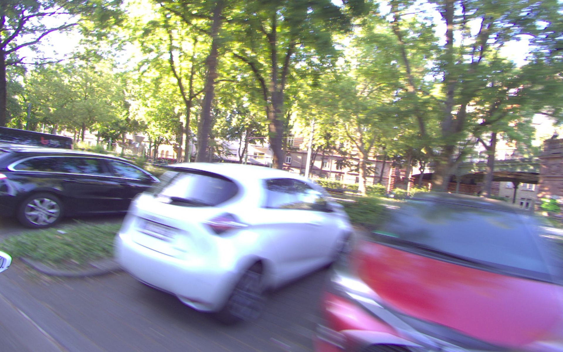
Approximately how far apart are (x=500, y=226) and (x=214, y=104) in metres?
5.42

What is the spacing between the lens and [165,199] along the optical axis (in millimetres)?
2885

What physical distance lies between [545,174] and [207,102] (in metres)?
33.6

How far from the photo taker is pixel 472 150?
1181cm

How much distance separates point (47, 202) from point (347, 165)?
4294cm

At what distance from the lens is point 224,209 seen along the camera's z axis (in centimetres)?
276

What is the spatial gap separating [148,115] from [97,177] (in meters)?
34.8

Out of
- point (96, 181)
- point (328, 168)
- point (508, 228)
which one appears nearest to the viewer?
point (508, 228)

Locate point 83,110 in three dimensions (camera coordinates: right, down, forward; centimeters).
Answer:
(-1773, -630, 2568)

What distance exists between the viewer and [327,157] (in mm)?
56620

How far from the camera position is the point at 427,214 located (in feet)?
10.7

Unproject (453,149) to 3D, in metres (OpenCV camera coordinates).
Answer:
(7.28, -1.43, 12.36)

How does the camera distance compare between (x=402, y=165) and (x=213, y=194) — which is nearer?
(x=213, y=194)

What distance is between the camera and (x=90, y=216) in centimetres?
626

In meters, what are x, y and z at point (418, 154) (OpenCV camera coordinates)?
(18.99, -3.98, 40.60)

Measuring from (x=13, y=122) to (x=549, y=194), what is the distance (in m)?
67.8

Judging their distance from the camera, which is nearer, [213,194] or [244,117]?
[213,194]

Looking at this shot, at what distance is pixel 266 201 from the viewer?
315cm

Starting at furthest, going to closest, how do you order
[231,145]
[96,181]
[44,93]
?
1. [231,145]
2. [44,93]
3. [96,181]

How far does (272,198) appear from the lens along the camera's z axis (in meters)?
3.28

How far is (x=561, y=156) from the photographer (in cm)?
2572

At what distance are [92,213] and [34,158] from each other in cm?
140

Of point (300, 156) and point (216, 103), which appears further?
point (300, 156)
